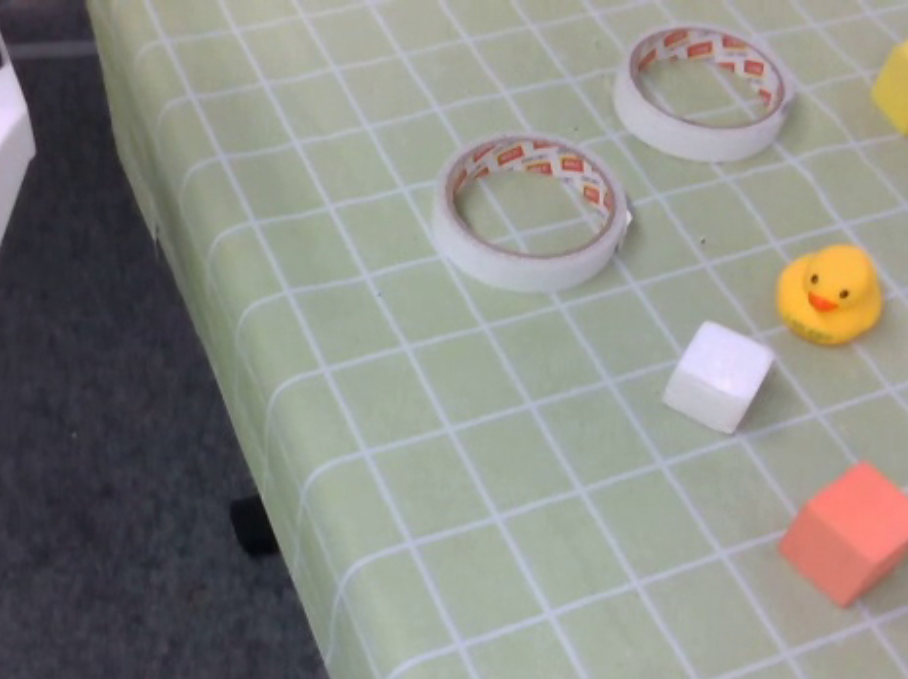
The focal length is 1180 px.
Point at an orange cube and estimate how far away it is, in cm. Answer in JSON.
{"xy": [848, 537], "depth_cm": 45.9}
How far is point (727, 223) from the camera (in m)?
0.596
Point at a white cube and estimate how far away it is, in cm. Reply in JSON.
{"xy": [721, 369], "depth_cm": 51.2}
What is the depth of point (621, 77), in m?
0.631
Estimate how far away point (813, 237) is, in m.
0.593
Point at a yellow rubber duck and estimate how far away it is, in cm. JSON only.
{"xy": [830, 297], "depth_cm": 53.4}
